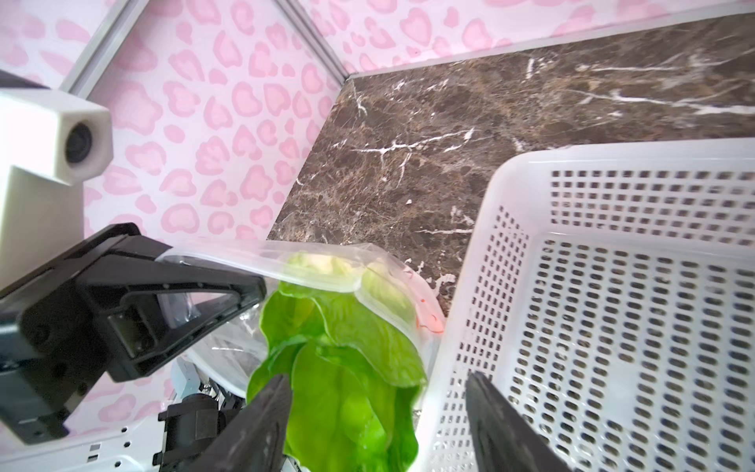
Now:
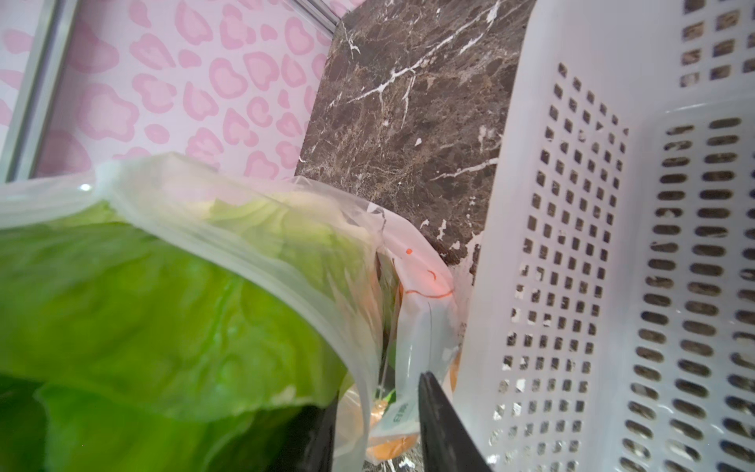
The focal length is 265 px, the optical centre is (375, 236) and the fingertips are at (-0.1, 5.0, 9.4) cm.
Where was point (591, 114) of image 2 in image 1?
[511, 229]
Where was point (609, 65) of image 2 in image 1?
[522, 207]
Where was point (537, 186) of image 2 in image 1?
[481, 272]
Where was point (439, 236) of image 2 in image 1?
[417, 271]
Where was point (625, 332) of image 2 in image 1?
[515, 341]
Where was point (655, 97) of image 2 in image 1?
[540, 224]
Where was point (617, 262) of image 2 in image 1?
[515, 305]
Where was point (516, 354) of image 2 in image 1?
[462, 354]
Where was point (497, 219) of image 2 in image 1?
[462, 287]
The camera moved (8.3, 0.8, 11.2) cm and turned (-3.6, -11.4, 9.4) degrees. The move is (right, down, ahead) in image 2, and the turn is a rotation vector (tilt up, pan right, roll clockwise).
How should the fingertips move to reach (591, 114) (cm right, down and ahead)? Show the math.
Same point in image 1: (511, 229)
Lens distortion: small, but non-square pixels can throw off triangulation
Estimated depth ≈ 14.4 cm
Right of the camera ≈ 11.7 cm
Down from the camera ≈ -6.2 cm
From the fingertips = (right, down, depth) − fingertips = (11.7, -6.2, 14.4) − (-0.1, 5.0, 9.4) = (11.8, -11.2, 5.0) cm
Would closing now pinch that exact spot? no
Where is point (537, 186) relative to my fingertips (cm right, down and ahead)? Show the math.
Same point in image 1: (481, 272)
Lens distortion: small, but non-square pixels can throw off triangulation
Estimated depth ≈ 12.6 cm
Right of the camera ≈ 7.7 cm
Down from the camera ≈ -2.2 cm
From the fingertips = (right, down, depth) − fingertips = (7.7, -2.2, 12.6) − (-0.1, 5.0, 9.4) = (7.8, -7.2, 3.2) cm
Would closing now pinch that exact spot? no
